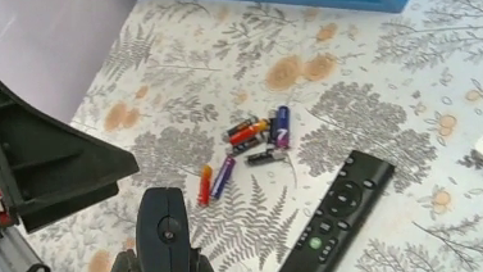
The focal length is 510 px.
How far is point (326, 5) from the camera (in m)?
0.49
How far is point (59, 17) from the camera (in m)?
0.77
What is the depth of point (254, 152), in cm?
49.0
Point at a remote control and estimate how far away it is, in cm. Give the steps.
Pixel: (361, 180)
Opposite edges: (305, 228), (343, 252)
Apparent span = √((343 - 305)² + (252 - 228)²) = 45 px
Real span ≈ 3.5 cm
Depth = focal length · real span / apparent span = 510 · 3.5 / 45 = 39.7 cm
